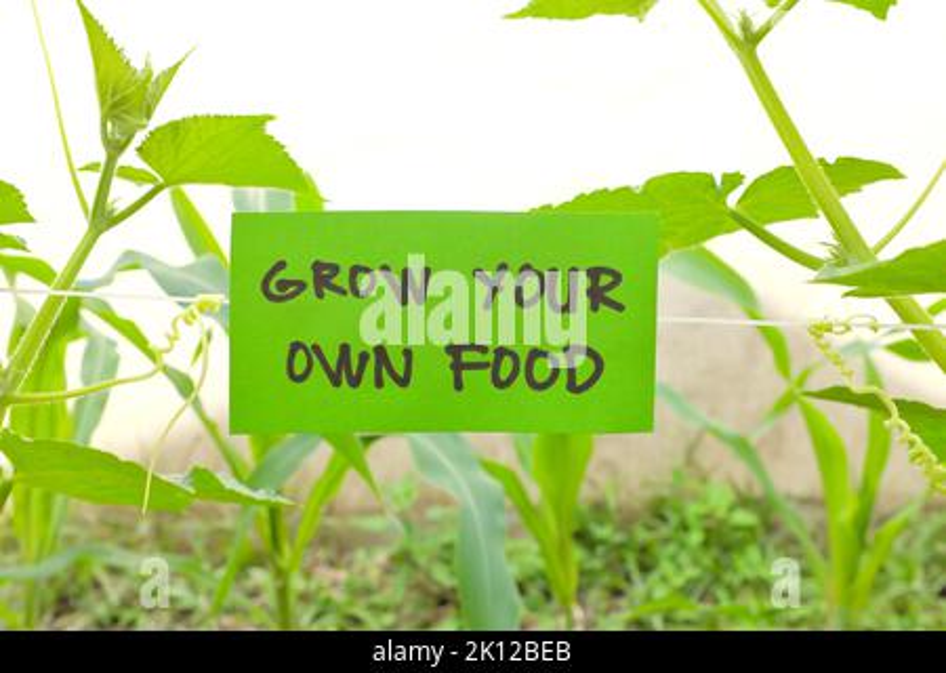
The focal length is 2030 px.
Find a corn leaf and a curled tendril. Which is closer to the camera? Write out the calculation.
Corn leaf: pixel (835, 495), depth ~ 179.1 cm
Curled tendril: pixel (198, 383), depth ~ 102.0 cm
Depths: 102.0 < 179.1
Answer: curled tendril
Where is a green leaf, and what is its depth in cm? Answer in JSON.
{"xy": [673, 207], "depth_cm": 108.2}
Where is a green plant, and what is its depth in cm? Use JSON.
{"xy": [549, 505], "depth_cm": 173.4}
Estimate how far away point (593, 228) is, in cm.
104.4
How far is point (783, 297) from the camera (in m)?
2.15
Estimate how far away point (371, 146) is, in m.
1.95
